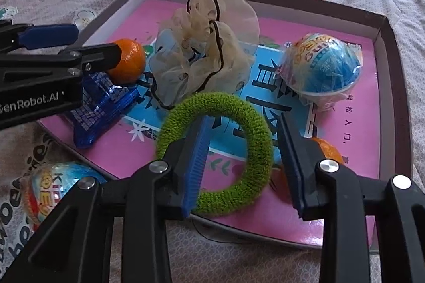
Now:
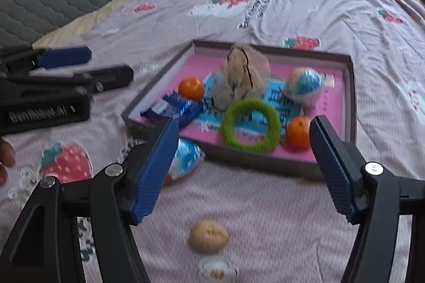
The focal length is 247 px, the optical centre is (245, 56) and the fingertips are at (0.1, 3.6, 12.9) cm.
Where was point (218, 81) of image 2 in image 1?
[165, 48]
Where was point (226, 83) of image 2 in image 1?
[179, 51]
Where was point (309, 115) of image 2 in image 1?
[323, 126]
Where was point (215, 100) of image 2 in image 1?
[158, 82]
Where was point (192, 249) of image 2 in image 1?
out of view
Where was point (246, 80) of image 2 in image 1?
[213, 48]
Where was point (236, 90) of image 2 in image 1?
[196, 65]
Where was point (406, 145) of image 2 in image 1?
out of view
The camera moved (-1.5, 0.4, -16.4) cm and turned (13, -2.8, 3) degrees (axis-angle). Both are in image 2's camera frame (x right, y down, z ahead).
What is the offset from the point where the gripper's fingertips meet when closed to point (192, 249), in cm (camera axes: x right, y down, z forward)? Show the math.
Same point in image 1: out of view, so can't triangulate
Estimated depth ≈ 17.6 cm
Right of the camera ≈ -5.0 cm
Down from the camera ≈ 18.3 cm
From the fingertips = (right, down, depth) - fingertips = (-5.0, 18.3, 17.6) - (0.1, 3.6, 12.9) = (-5.1, 14.7, 4.7) cm
Is that point where the fingertips would close? no
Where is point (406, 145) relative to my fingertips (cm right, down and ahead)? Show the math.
Same point in image 1: out of view, so can't triangulate
Estimated depth ≈ 25.4 cm
Right of the camera ≈ 20.8 cm
Down from the camera ≈ 11.5 cm
From the fingertips = (right, down, depth) - fingertips = (20.8, 11.5, 25.4) - (0.1, 3.6, 12.9) = (20.7, 7.9, 12.5) cm
Is that point where the fingertips would close? no
